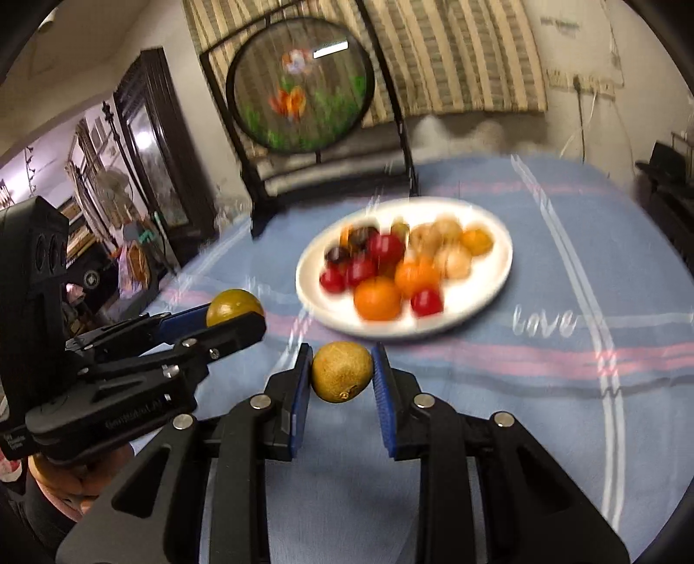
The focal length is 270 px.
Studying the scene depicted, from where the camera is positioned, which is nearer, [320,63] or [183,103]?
[320,63]

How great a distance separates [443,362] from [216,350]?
0.174 m

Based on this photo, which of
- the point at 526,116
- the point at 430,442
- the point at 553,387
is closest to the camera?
the point at 430,442

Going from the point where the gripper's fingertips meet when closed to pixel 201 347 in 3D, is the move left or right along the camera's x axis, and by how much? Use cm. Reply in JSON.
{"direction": "left", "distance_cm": 6.8}

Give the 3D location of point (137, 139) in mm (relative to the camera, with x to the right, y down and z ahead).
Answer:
(-1391, -969, 1189)

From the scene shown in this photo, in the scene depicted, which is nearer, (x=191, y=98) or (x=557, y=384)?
(x=557, y=384)

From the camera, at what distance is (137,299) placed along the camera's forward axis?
148.7 centimetres

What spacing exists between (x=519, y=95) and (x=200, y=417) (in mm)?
1142

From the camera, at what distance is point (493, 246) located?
0.270 meters

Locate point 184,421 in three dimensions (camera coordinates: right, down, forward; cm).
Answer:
(-4.9, 4.3, 6.4)

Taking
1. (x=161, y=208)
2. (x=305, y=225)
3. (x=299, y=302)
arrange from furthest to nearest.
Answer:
(x=161, y=208), (x=305, y=225), (x=299, y=302)

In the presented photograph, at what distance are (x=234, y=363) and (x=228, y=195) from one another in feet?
4.922

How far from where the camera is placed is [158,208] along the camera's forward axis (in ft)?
4.984

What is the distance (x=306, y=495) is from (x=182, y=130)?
1.784m

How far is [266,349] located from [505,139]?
43.11 inches

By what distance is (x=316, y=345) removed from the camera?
10.44 inches

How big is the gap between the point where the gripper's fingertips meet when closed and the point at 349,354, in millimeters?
23

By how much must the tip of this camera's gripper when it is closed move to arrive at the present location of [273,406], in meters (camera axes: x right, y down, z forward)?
(-0.024, 0.003, -0.053)

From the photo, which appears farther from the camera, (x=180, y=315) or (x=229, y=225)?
(x=229, y=225)

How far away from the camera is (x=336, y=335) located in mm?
268

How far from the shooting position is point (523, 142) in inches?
30.06

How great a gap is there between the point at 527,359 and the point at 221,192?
1741 mm

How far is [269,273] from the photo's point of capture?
0.402 m

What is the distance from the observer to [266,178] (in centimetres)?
54.1

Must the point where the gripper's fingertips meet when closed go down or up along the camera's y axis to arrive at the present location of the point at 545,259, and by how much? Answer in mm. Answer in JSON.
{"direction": "up", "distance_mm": 64}

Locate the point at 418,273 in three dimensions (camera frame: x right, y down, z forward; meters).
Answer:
(0.070, -0.009, 0.244)

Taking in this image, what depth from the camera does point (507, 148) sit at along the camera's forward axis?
2.680ft
